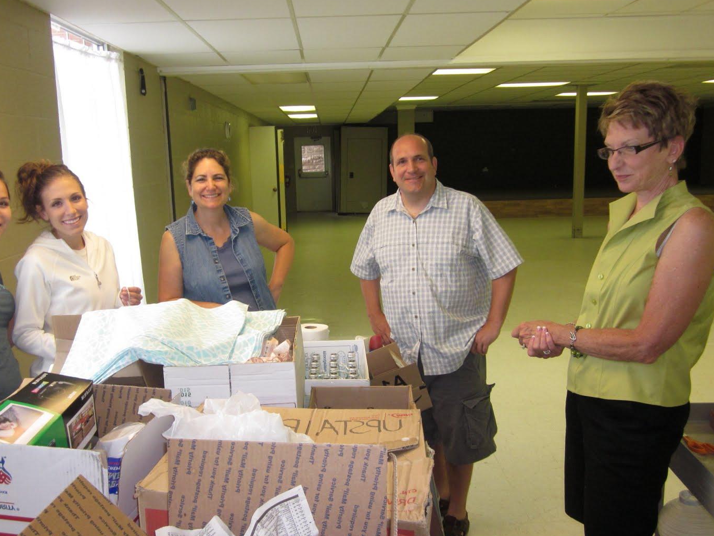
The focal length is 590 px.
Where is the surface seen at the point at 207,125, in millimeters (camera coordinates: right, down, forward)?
(-1856, -1765, 7303)

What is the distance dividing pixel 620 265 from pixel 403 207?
929 mm

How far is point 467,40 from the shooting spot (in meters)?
4.85

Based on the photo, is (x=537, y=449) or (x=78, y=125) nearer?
(x=537, y=449)

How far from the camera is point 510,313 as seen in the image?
18.0 feet

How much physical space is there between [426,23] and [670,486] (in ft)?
10.4

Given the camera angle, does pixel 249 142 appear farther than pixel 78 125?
Yes

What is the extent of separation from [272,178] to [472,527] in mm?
8893

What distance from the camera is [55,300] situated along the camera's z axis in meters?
1.80

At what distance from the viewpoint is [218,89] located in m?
7.06

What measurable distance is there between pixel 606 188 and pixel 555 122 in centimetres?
249

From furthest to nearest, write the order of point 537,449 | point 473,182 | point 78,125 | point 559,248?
point 473,182
point 559,248
point 78,125
point 537,449

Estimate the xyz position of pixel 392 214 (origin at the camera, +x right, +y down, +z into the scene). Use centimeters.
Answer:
(13, -21, 228)

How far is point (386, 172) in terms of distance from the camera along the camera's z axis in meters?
15.6

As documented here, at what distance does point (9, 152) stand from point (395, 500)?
2.65 m

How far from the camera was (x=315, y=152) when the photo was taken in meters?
17.1

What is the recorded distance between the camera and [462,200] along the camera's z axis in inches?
85.7

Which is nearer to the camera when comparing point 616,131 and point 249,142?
point 616,131

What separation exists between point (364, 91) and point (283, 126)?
8.37m

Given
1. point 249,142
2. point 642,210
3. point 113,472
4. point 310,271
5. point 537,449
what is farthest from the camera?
point 249,142

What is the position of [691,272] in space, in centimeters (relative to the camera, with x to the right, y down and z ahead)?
(75, 1, 135)

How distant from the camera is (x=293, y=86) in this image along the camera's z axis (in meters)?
7.28

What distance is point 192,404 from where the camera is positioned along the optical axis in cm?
138
